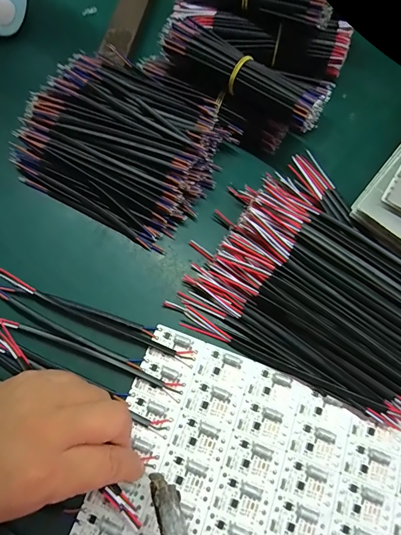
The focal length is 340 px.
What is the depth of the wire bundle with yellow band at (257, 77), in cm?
28.7
